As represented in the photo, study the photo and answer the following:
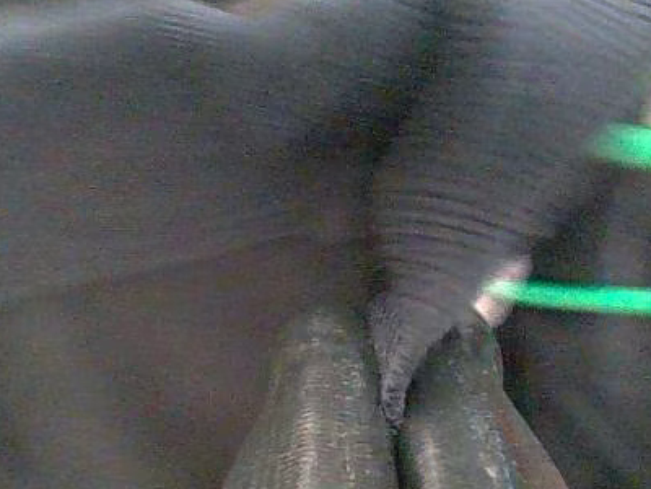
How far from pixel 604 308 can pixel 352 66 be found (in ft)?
0.242

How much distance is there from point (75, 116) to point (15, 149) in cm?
1.1

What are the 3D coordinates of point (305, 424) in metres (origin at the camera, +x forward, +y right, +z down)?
(0.062, -0.002, 0.017)

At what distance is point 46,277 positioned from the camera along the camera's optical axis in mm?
104

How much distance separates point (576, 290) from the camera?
11.3 centimetres

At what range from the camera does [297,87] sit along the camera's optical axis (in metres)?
0.077

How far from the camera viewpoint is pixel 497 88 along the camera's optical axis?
69mm

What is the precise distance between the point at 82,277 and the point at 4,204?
0.052ft

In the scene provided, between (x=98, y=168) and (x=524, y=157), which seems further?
(x=98, y=168)

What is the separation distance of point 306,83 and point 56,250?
5.0 centimetres

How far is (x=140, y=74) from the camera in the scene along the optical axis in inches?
3.31

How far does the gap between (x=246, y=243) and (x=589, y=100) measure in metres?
0.051

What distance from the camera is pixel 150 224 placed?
0.327 ft

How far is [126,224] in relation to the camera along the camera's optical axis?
0.099m

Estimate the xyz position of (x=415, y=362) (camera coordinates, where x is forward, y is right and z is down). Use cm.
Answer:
(6.9, 1.0, 1.2)

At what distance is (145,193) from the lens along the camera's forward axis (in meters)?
0.096

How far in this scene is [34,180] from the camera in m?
0.095

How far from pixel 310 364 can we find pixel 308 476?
1.5 cm

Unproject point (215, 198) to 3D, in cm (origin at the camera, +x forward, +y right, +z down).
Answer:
(9.5, -1.6, -0.7)

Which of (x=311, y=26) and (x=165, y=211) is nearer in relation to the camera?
(x=311, y=26)

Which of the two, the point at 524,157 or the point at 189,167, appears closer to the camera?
the point at 524,157
